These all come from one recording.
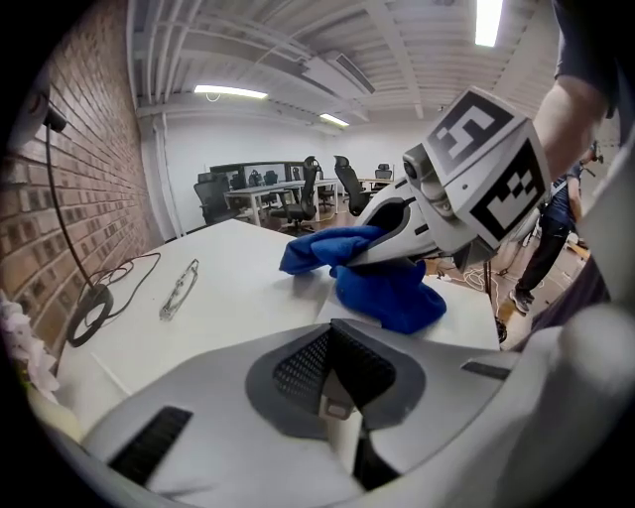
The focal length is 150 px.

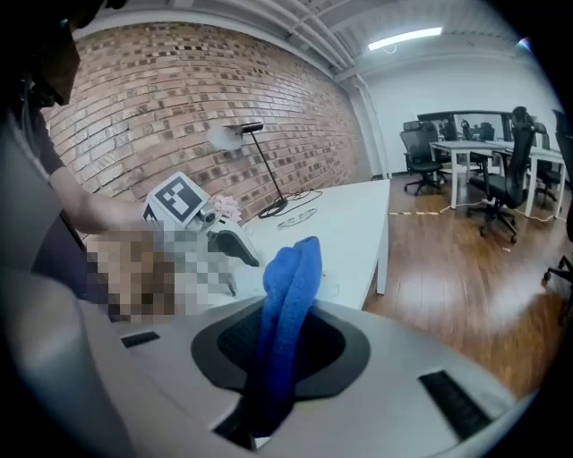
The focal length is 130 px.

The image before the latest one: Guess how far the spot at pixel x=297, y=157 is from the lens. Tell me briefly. Maybe 4.311 m.
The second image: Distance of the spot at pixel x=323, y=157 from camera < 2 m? yes
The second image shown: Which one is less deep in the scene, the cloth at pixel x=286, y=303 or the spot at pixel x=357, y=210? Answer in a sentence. It looks like the cloth at pixel x=286, y=303 is nearer.
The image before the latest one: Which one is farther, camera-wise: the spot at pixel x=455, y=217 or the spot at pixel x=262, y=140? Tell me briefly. The spot at pixel x=262, y=140, I'd say.
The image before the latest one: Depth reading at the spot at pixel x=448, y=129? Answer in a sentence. The spot at pixel x=448, y=129 sits about 0.065 m away.
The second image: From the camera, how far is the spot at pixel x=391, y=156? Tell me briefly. Roughly 2.462 m from the viewpoint.
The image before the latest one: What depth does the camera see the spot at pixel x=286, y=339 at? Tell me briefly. Maybe 0.077 m.
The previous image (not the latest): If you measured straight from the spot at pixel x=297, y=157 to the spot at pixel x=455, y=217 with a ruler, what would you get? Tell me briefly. 5.242 m or so.
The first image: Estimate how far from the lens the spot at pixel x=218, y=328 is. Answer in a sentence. The spot at pixel x=218, y=328 sits about 0.138 m away.
